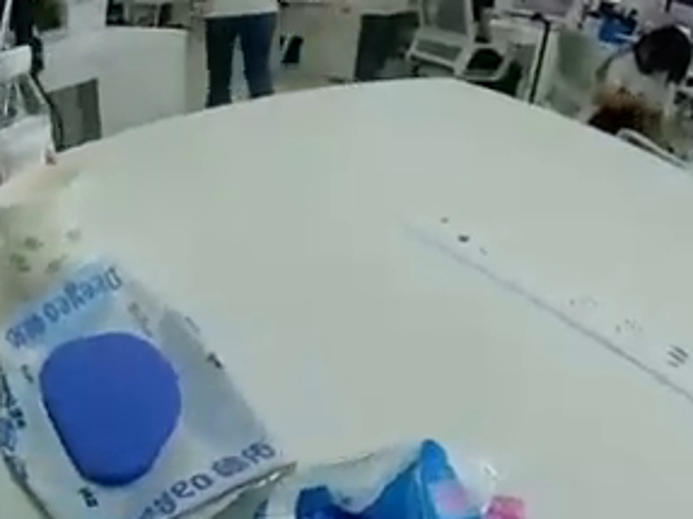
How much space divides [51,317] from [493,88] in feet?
9.634

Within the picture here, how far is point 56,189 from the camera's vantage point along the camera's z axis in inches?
11.97

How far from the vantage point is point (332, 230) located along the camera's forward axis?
0.422m

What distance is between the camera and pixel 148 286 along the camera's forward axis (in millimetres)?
353

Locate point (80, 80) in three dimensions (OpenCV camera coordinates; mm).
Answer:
(-1058, -744, 1740)

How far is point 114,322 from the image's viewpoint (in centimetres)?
29.8

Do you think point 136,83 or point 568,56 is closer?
point 136,83

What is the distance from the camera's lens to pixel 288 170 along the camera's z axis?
21.08 inches

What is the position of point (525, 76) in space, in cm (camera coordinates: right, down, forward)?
(108.0, -123.5, 303.2)

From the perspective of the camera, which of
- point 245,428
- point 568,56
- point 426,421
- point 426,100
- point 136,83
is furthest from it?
point 568,56

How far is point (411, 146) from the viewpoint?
0.622m

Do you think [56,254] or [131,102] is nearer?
[56,254]

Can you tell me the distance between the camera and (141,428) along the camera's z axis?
0.229 meters

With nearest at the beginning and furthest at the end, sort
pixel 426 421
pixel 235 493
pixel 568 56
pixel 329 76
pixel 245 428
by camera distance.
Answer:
pixel 235 493
pixel 245 428
pixel 426 421
pixel 568 56
pixel 329 76

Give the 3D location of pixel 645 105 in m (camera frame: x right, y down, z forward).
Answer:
(1.269, -0.761, 1.935)

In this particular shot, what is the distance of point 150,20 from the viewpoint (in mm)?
5532

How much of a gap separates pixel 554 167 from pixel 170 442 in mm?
552

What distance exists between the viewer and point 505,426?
9.80 inches

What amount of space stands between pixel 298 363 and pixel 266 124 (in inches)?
18.41

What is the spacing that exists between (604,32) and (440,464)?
3.405 m

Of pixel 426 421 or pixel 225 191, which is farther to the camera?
pixel 225 191

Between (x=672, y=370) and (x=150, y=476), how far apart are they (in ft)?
1.068

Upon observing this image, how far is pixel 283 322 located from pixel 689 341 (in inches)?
11.68
